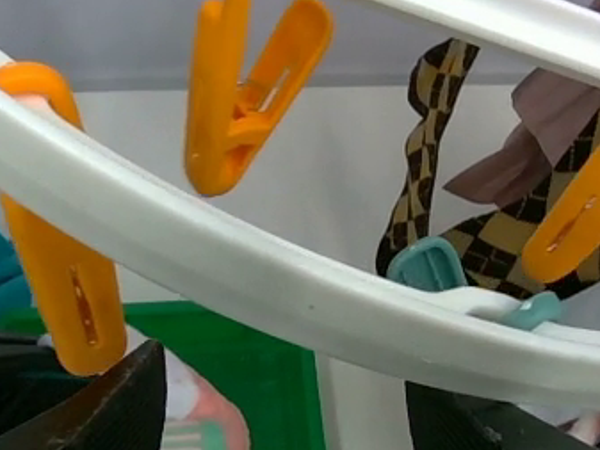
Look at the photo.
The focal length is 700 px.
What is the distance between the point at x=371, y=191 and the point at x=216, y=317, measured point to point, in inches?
9.1 in
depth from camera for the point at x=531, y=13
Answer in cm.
14.5 cm
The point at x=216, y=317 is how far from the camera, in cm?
56.3 cm
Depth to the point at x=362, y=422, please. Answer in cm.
57.1 cm
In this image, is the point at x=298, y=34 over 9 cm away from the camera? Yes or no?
yes
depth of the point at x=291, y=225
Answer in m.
0.679 m
